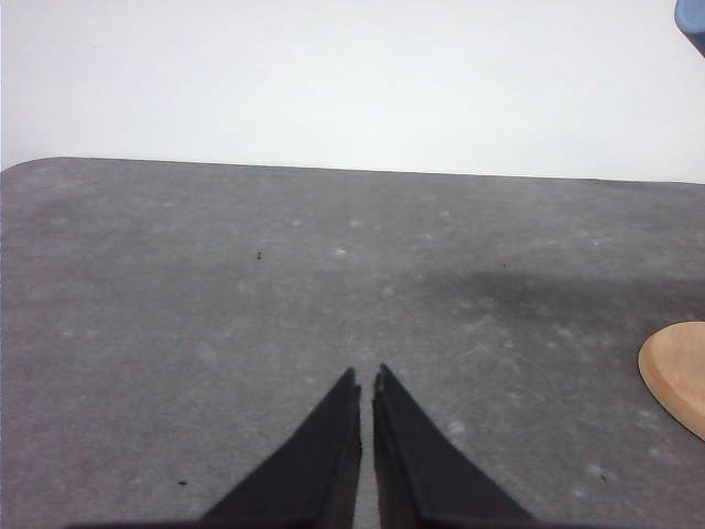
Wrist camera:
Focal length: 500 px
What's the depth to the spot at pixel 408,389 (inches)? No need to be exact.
Close to 13 in.
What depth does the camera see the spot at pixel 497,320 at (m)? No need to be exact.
0.40 m.
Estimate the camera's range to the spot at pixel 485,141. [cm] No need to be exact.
It's about 73 cm away.
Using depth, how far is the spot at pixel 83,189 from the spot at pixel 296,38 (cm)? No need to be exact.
I get 33 cm.
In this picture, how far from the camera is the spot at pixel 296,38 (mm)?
The camera is 652 mm from the spot at pixel 296,38.
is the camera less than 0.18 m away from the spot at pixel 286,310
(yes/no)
No
